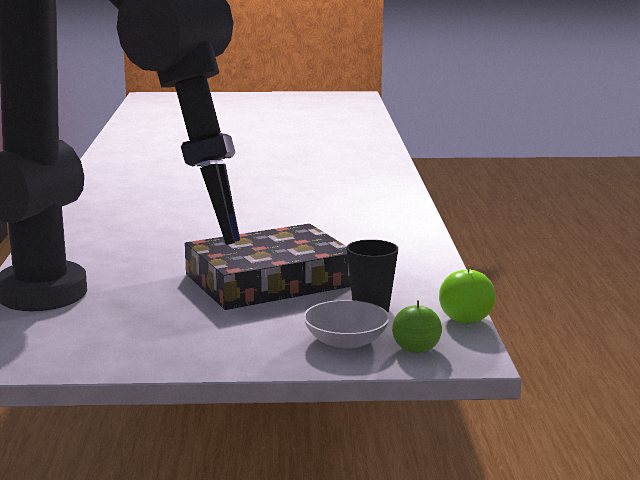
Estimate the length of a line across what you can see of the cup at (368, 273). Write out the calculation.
Actual span ≈ 6.3 cm
Endpoints: (349, 270), (393, 277)
Apparent span = √((393 - 349)² + (277 - 270)²) = 45 px
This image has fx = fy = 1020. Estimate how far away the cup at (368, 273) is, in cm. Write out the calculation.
Depth = focal length × actual span / apparent span = 1020 × 6.3 / 45 = 142.8 cm
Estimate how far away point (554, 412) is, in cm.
307.3
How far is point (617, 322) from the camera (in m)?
3.719
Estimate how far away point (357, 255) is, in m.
1.423
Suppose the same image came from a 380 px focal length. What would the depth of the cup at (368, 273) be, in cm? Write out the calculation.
Depth = focal length × actual span / apparent span = 380 × 6.3 / 45 = 53.2 cm
